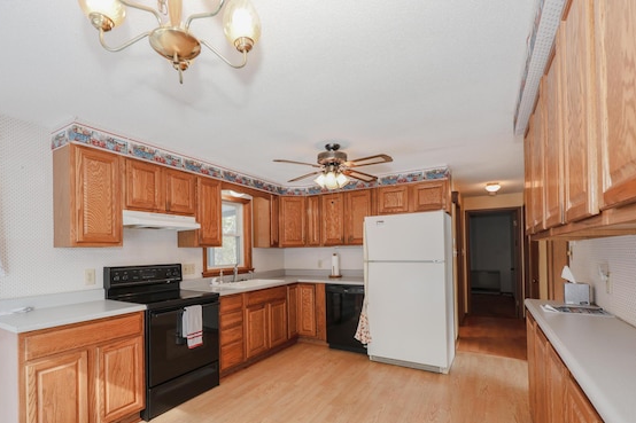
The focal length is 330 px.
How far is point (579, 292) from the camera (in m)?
2.07
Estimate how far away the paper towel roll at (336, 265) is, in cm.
454.7
